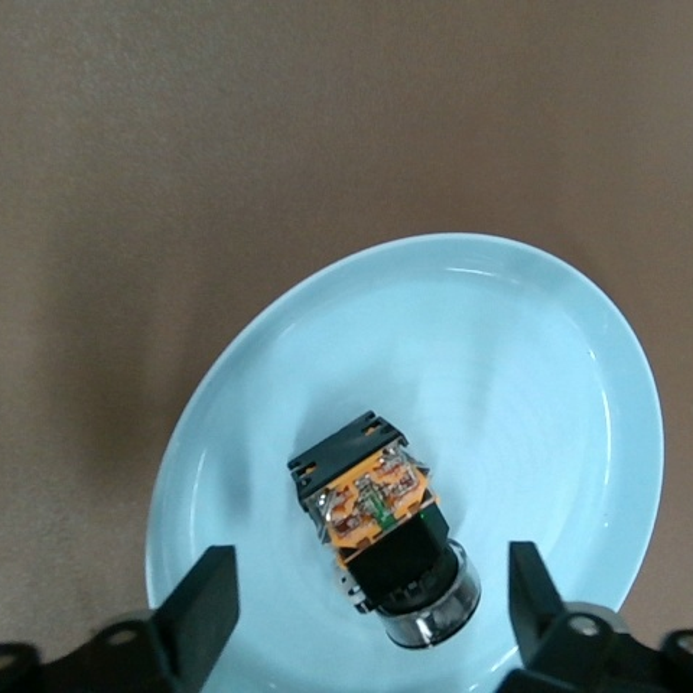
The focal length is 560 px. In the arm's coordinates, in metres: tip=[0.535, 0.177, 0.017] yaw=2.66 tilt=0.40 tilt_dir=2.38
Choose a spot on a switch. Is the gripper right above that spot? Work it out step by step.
Switch: pixel (378, 511)
Spot straight below the gripper: (375, 564)
Error right in the picture ≈ 0.001 m
Error up in the picture ≈ 0.018 m
Picture right, in the arm's axes = (cos(yaw), sin(yaw)) = (cos(2.66), sin(2.66)) = (-0.886, 0.463)
Picture up, in the arm's axes = (-sin(yaw), cos(yaw)) = (-0.463, -0.886)
Move = error right × picture right + error up × picture up = 0.001 × (-0.886, 0.463) + 0.018 × (-0.463, -0.886) = (-0.009, -0.015) m
New position = tip + move = (0.535, 0.177) + (-0.009, -0.015) = (0.526, 0.162) m
Length of the move = √((-0.009)² + (-0.015)²) = 0.017 m
Lined up (within 0.02 m)? 0.017 < 0.02, so yes
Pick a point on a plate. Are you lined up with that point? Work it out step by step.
Plate: pixel (521, 363)
Spot straight below the gripper: (375, 564)
Error right in the picture ≈ 0.064 m
Error up in the picture ≈ 0.049 m
Picture right, in the arm's axes = (cos(yaw), sin(yaw)) = (cos(2.66), sin(2.66)) = (-0.886, 0.463)
Picture up, in the arm's axes = (-sin(yaw), cos(yaw)) = (-0.463, -0.886)
Move = error right × picture right + error up × picture up = 0.064 × (-0.886, 0.463) + 0.049 × (-0.463, -0.886) = (-0.079, -0.014) m
New position = tip + move = (0.535, 0.177) + (-0.079, -0.014) = (0.456, 0.163) m
Length of the move = √((-0.079)² + (-0.014)²) = 0.080 m
Lined up (within 0.02 m)? 0.080 ≥ 0.02, so no
